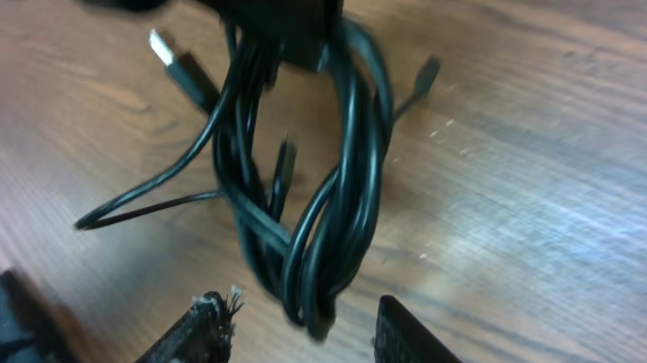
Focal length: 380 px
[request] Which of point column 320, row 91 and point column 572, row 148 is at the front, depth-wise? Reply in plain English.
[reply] Point column 572, row 148 is nearer the lens.
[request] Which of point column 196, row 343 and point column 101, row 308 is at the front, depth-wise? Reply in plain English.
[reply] Point column 196, row 343 is nearer the lens.
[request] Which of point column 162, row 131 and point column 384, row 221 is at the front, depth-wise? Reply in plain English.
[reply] Point column 384, row 221 is nearer the lens.
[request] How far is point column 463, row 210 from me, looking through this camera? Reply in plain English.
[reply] 213 millimetres, roughly.
